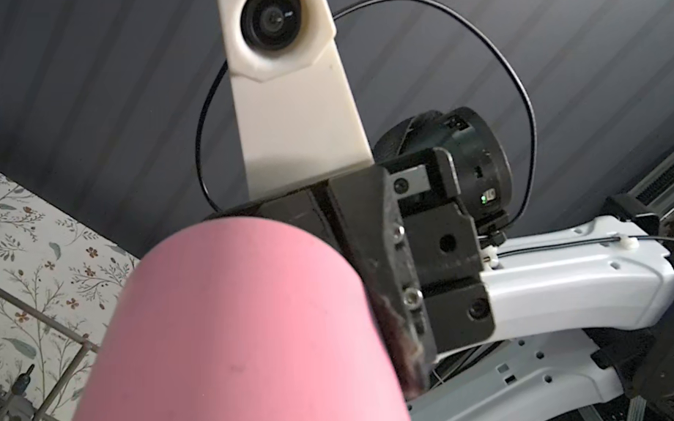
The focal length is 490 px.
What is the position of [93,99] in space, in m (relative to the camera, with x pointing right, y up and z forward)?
(-0.316, 0.134, 0.590)

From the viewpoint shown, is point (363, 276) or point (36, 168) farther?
point (36, 168)

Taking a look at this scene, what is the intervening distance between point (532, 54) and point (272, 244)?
61.4cm

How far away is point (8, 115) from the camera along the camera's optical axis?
0.583m

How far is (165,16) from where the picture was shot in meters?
0.560

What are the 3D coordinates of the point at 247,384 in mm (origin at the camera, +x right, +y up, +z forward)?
(-14, -24, 73)

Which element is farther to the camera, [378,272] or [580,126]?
[580,126]

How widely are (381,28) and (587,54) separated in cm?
24.4

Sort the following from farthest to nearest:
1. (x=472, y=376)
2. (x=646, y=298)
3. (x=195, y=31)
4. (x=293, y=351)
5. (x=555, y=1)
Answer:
(x=555, y=1), (x=195, y=31), (x=472, y=376), (x=646, y=298), (x=293, y=351)

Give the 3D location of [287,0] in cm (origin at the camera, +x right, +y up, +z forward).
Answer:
(-1.7, 6.3, 15.8)

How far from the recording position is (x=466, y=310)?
0.620 feet

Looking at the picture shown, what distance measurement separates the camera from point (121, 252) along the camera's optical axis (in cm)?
62.6

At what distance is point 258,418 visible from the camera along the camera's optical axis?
0.224ft

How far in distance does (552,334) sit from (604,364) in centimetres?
3.9

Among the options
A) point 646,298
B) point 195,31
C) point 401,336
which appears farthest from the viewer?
point 195,31

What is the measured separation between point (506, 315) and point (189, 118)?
442 millimetres

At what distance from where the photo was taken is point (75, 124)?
601 mm

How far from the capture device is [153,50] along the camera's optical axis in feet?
1.885

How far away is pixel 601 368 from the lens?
41.3 centimetres

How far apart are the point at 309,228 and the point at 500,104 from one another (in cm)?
56.5

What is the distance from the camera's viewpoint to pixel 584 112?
0.685 meters

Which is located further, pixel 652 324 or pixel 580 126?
pixel 580 126

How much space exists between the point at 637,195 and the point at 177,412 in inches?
30.79
